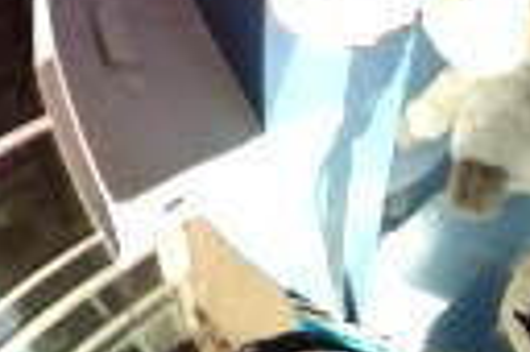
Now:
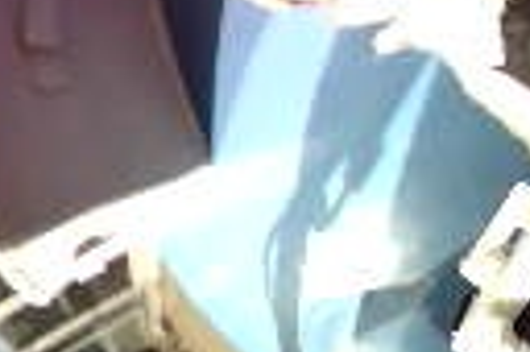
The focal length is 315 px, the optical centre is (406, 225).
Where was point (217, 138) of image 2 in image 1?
[268, 116]
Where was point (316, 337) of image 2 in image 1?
[357, 253]
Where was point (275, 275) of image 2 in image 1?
[325, 210]
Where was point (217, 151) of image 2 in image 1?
[269, 124]
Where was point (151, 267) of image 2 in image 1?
[181, 262]
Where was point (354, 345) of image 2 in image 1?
[385, 249]
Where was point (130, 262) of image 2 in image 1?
[160, 261]
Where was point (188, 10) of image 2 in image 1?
[234, 23]
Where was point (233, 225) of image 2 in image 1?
[287, 177]
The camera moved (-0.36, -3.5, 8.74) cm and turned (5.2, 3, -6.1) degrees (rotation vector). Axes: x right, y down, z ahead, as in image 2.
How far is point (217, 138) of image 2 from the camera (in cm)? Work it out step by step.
In image 1: (268, 116)
Lens distortion: too large to triangulate
Depth by eye ≈ 19.1 cm
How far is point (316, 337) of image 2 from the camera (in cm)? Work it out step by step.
In image 1: (357, 253)
Lens distortion: too large to triangulate
Depth by eye ≈ 22.1 cm
